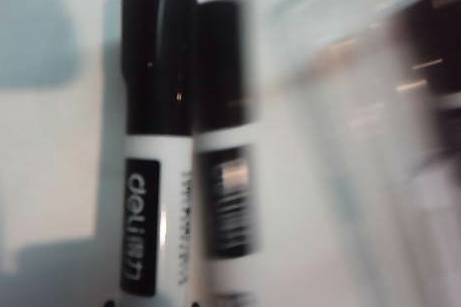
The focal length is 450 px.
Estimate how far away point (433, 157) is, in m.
0.145
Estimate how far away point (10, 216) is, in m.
0.110
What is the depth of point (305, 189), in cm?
13.9
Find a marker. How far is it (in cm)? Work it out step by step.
Location: (155, 191)
Opposite edges: (125, 183), (190, 184)
Size in pixels = √((190 − 125)² + (184 − 183)²) = 65 px
True size ≈ 1.4 cm
Distance = focal length × true size / size in pixels = 450 × 1.4 / 65 = 9.7 cm
